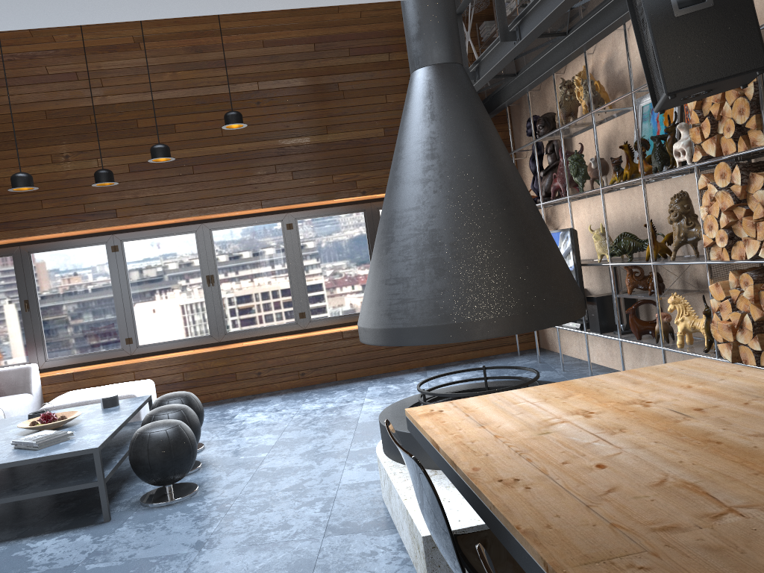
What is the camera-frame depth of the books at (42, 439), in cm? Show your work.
Edges: (16, 447), (71, 431)
Physical span across the view ≈ 35.4 cm
Span in pixels = √((71 − 16)² + (447 − 431)²) = 57 px
Focal length ≈ 660 px
Distance from the camera = focal length × physical span / span in pixels = 660 × 35.4 / 57 = 409.9 cm
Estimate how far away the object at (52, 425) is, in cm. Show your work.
Edges: (19, 427), (81, 413)
Physical span across the view ≈ 43.7 cm
Span in pixels = √((81 − 19)² + (427 − 413)²) = 64 px
Distance from the camera = focal length × physical span / span in pixels = 660 × 43.7 / 64 = 450.7 cm
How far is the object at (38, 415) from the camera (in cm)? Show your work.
Edges: (27, 416), (49, 410)
Physical span across the view ≈ 17.0 cm
Span in pixels = √((49 − 27)² + (416 − 410)²) = 23 px
Distance from the camera = focal length × physical span / span in pixels = 660 × 17.0 / 23 = 487.8 cm
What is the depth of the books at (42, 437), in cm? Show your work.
Edges: (14, 444), (66, 430)
Physical span across the view ≈ 33.1 cm
Span in pixels = √((66 − 14)² + (444 − 430)²) = 54 px
Distance from the camera = focal length × physical span / span in pixels = 660 × 33.1 / 54 = 404.6 cm
